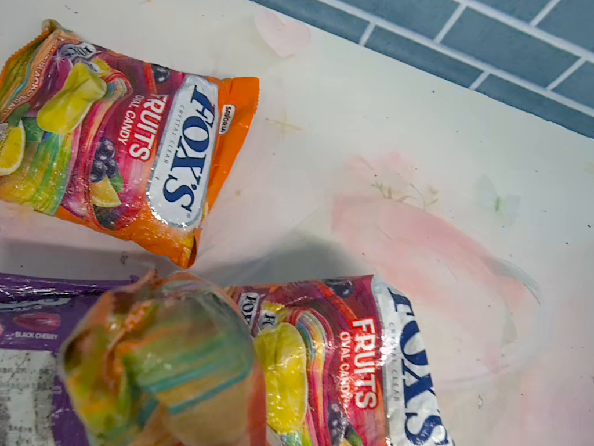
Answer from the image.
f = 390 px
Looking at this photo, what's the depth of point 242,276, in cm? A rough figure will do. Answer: It's about 25 centimeters away.
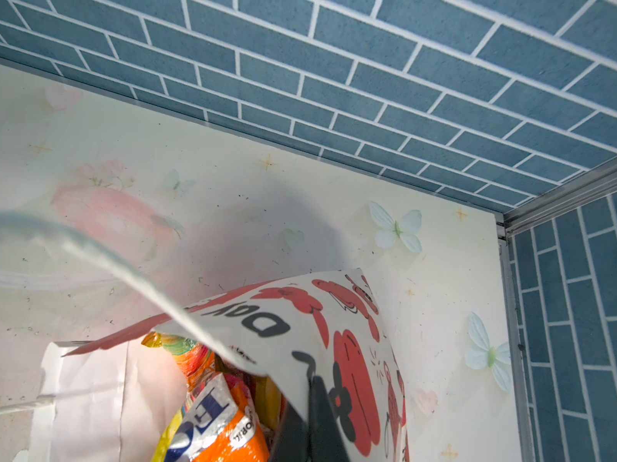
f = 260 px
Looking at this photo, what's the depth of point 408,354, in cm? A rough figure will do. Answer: It's about 39 centimeters away.
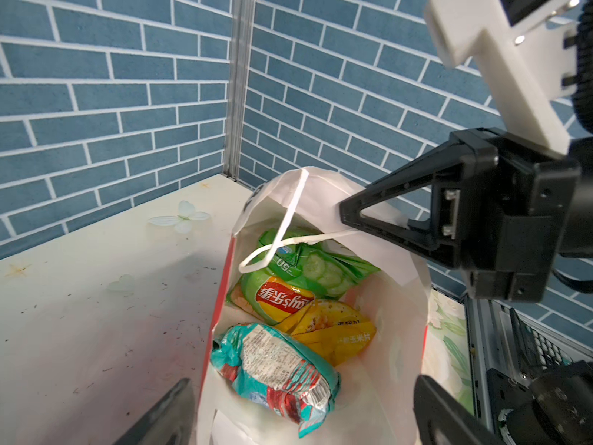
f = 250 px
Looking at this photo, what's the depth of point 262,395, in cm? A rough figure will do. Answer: It's about 20 centimeters away.
